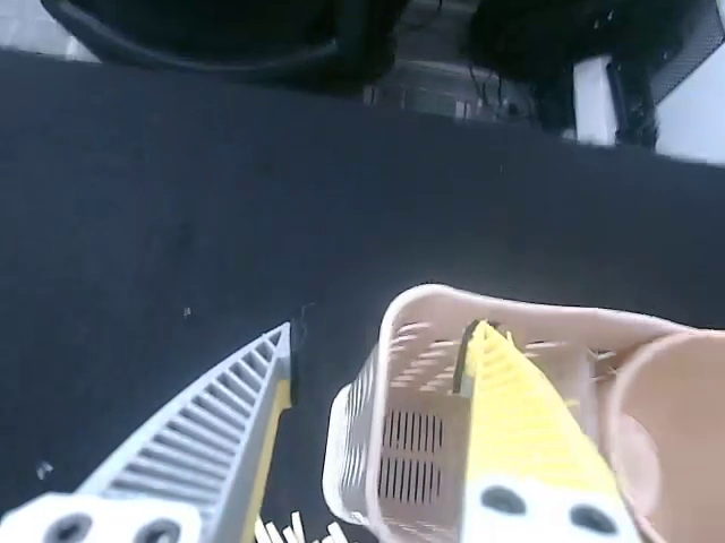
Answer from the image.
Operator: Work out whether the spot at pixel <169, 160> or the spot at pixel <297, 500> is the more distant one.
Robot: My answer is the spot at pixel <169, 160>.
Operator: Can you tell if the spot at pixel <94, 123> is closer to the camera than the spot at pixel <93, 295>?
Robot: No
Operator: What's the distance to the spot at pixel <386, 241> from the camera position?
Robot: 34.6 cm, roughly.
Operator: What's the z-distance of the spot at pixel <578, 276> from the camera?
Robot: It's roughly 35.5 cm from the lens.
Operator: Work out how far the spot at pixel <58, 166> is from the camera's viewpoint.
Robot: I'd estimate 34.1 cm.
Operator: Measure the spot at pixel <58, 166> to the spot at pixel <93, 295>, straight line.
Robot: 9.8 cm
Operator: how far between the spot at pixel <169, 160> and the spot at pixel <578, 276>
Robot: Roughly 29.1 cm.
